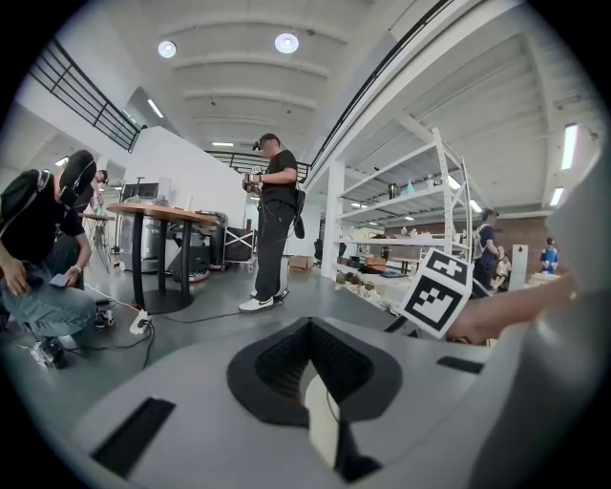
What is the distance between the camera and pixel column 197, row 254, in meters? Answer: 1.583 m
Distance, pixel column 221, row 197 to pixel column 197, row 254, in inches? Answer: 74.5 in
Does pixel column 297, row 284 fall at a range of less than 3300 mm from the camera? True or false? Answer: true
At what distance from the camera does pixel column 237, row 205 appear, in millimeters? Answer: 3047 mm
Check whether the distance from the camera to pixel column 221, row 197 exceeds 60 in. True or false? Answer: true
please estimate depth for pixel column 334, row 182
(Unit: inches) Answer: 104.6 in
